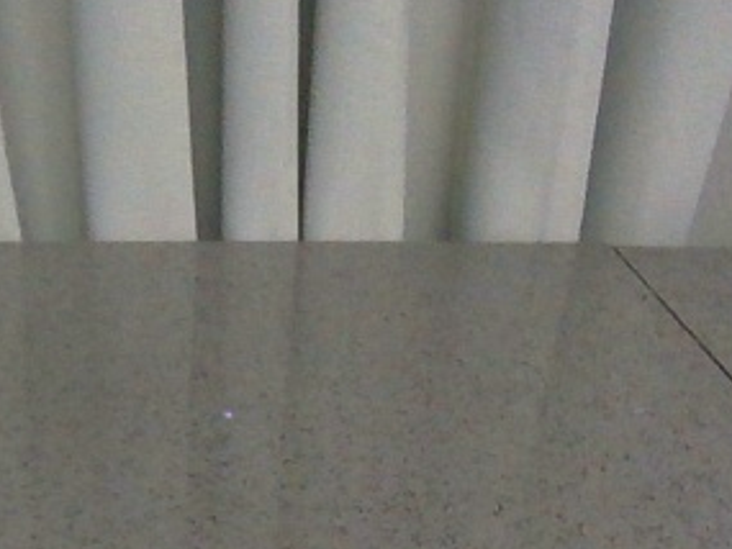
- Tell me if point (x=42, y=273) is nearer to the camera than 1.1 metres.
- Yep
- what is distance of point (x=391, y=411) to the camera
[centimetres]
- 45.3 centimetres
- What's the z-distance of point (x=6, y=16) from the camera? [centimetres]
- 58.4 centimetres
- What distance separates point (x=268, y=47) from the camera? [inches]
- 23.0 inches
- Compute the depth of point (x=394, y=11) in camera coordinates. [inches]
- 23.3 inches
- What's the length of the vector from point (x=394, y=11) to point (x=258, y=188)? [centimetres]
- 12.4 centimetres
